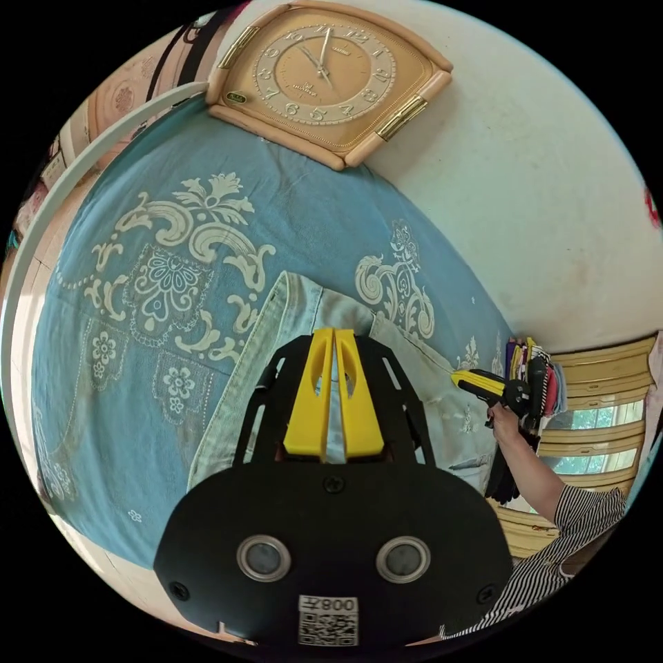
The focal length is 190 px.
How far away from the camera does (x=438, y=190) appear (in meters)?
0.366

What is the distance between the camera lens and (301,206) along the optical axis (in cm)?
25.9

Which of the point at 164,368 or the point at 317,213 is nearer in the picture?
the point at 164,368

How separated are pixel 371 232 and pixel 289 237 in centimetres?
16.3

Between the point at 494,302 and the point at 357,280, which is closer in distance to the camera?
the point at 357,280

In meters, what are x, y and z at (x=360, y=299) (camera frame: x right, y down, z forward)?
(0.042, -0.058, 0.297)

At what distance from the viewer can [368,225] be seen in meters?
0.323

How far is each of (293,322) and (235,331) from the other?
67 millimetres

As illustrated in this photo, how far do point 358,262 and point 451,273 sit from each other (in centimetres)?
33.1

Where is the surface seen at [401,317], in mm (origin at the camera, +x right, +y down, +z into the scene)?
(126, -36, 343)

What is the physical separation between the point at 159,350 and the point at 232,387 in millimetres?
93

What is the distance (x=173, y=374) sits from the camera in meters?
0.164

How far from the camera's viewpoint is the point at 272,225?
0.772 feet

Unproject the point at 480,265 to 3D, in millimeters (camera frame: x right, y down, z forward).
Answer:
(519, -251, 541)

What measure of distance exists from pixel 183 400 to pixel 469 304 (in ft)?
2.294

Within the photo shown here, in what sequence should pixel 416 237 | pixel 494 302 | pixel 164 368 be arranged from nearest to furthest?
pixel 164 368, pixel 416 237, pixel 494 302

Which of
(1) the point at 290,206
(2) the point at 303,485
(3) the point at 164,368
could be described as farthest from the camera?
(1) the point at 290,206

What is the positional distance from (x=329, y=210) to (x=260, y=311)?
0.205m

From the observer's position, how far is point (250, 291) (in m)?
0.217

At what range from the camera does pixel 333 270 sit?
0.278 metres

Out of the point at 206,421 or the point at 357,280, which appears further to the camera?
the point at 357,280

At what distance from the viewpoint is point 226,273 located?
0.204m

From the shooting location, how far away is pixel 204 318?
188 mm
